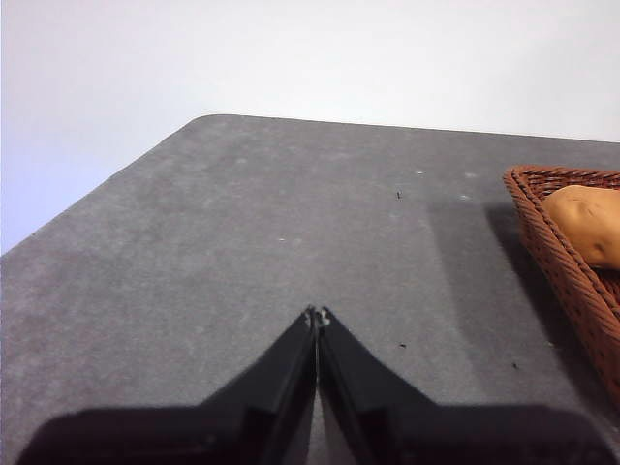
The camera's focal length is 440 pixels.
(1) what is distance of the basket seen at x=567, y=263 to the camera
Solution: Roughly 0.288 m
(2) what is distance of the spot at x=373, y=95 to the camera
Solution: Roughly 0.709 m
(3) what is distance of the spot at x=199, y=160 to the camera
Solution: Roughly 0.571 m
